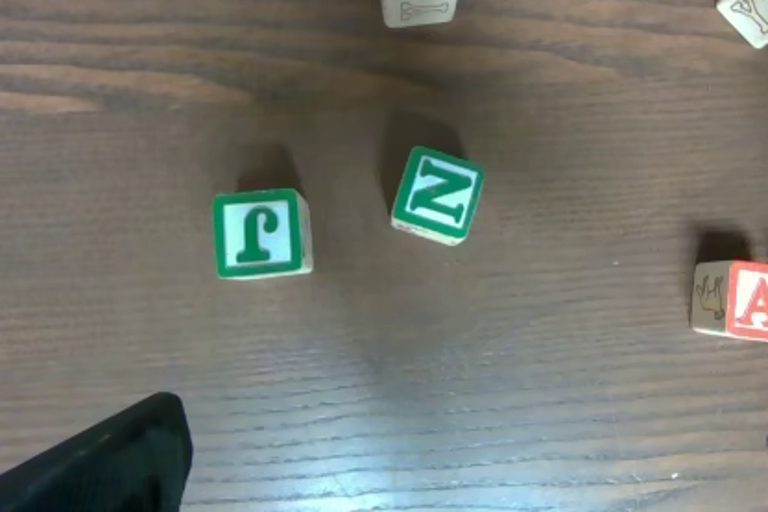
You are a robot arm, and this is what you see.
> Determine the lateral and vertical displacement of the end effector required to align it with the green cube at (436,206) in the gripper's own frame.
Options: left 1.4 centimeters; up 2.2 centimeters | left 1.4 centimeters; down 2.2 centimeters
left 1.4 centimeters; down 2.2 centimeters
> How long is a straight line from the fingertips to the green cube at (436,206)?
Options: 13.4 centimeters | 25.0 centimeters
13.4 centimeters
